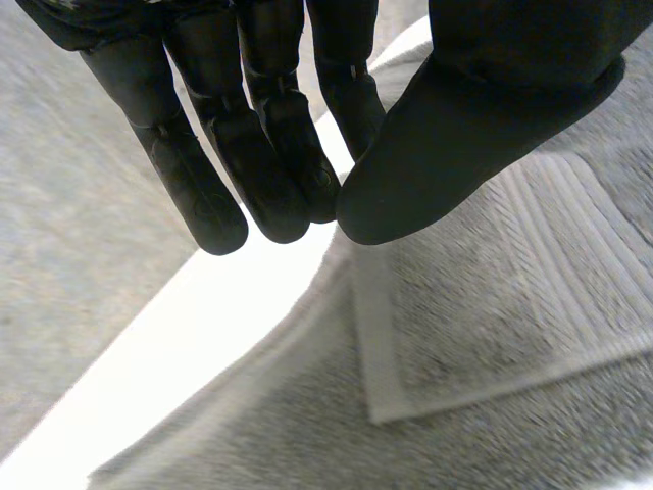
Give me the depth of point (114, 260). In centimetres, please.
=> 49.2 cm, roughly.
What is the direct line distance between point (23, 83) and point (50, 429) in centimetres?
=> approx 37.5 cm
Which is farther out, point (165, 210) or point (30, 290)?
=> Point (165, 210) is farther.
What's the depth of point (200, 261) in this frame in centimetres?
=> Depth: 52.2 cm.
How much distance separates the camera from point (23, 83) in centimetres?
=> 44.0 cm.
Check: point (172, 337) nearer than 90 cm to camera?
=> Yes.
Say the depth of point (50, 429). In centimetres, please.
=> It's roughly 41.2 cm from the lens.
